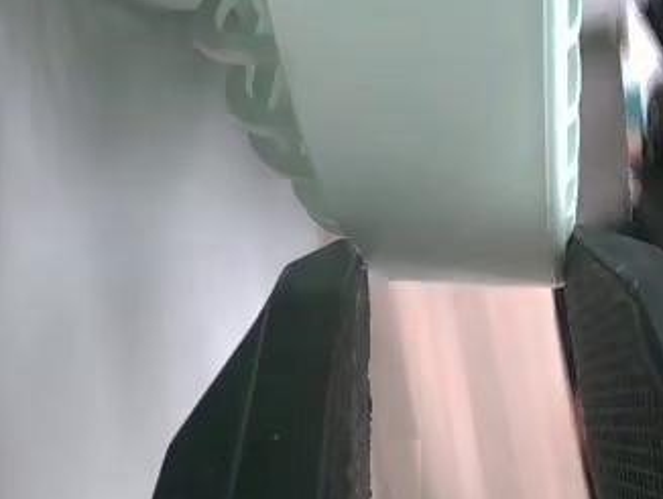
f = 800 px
In camera coordinates, the spot at pixel x=35, y=206 has a depth of 10.6 cm.
Between the spot at pixel x=141, y=245 and the spot at pixel x=326, y=82, the one lying at greater depth is the spot at pixel x=141, y=245.
Seen from the camera, the spot at pixel x=409, y=373 lies at a depth of 25.8 cm.
The distance between the lens and the spot at pixel x=35, y=125 is 10.8 cm.
The photo places the spot at pixel x=214, y=392 at a depth of 7.1 cm.
Measured from the camera, the spot at pixel x=279, y=408 is 6.8 cm away.
The estimated distance from the spot at pixel x=35, y=125 to the spot at pixel x=214, y=392 is 5.5 cm.
